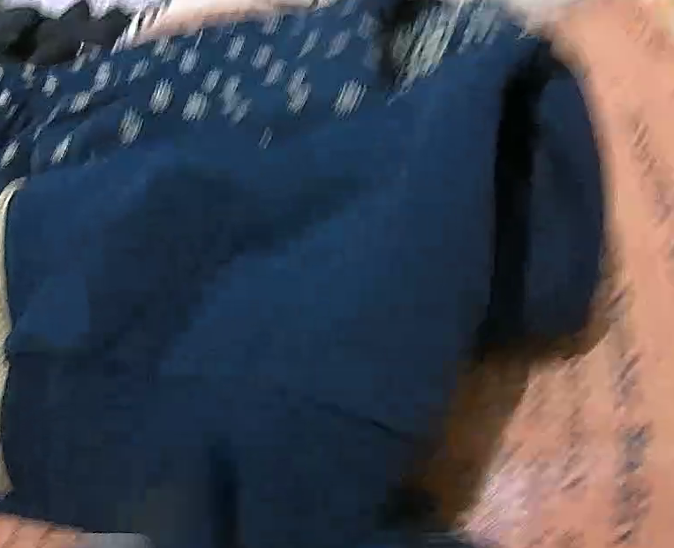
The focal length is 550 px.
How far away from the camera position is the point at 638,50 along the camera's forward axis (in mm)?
219

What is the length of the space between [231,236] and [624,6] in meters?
0.271

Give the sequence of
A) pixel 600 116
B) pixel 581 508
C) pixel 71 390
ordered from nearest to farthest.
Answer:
pixel 581 508 < pixel 71 390 < pixel 600 116

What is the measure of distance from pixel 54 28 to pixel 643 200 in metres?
0.579

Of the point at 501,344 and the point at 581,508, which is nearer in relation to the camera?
the point at 581,508

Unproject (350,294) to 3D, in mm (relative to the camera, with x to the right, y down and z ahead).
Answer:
(3, 4, 119)

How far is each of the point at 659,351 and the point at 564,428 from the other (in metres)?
0.033

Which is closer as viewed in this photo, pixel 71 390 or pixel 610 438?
pixel 610 438

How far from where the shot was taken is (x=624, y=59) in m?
0.216

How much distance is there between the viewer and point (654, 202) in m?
0.153

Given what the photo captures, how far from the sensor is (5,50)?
1.424 ft

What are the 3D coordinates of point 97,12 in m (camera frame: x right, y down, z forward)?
(-0.259, -0.301, 0.522)

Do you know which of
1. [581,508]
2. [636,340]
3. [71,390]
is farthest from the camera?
[71,390]

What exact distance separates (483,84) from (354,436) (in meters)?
0.094

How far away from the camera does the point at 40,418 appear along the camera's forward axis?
14.9 centimetres

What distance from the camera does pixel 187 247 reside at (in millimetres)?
150

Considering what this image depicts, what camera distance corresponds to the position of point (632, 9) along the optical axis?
0.835 ft

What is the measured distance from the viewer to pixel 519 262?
131 millimetres

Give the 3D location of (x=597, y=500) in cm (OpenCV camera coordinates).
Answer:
(5.8, 4.7, 10.1)

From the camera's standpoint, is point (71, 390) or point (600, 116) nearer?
point (71, 390)

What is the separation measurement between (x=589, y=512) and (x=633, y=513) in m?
0.010

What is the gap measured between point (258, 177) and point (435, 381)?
8.0cm

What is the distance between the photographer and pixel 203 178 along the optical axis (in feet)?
0.508
